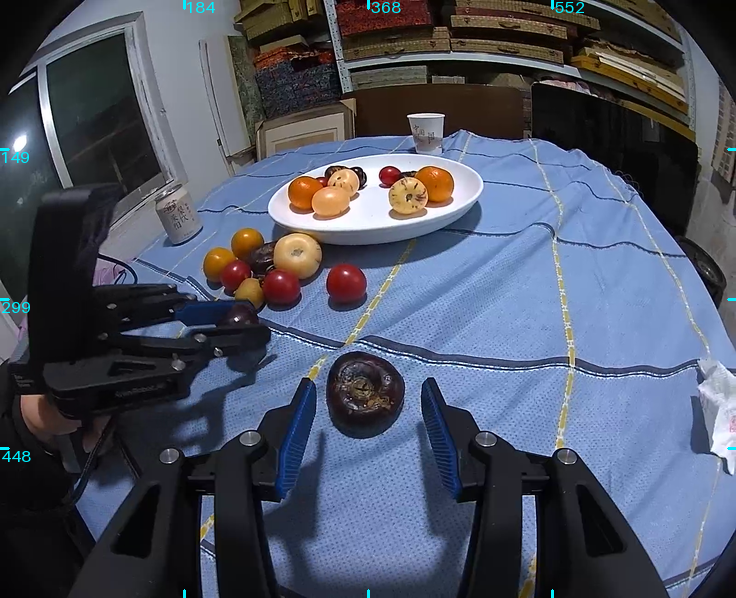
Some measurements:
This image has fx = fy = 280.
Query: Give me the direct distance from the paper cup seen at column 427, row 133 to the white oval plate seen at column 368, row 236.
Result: 371 millimetres
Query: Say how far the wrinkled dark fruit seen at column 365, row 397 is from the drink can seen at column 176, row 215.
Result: 419 millimetres
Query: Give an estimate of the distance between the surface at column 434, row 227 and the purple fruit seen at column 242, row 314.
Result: 178 millimetres
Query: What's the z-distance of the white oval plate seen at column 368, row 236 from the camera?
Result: 233 millimetres
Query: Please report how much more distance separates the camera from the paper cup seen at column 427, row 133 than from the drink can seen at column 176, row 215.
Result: 102 millimetres
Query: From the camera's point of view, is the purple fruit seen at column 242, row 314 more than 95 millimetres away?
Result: yep
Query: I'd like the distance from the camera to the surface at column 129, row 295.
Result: 139 millimetres
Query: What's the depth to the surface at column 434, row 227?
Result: 244 millimetres
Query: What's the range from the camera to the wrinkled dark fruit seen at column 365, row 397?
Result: 139 millimetres
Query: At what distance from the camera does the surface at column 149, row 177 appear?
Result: 992 millimetres
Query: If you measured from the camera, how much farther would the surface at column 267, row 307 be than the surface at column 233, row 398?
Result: 63 millimetres
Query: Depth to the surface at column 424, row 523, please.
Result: 103 millimetres
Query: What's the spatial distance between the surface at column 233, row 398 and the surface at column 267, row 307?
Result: 89 millimetres
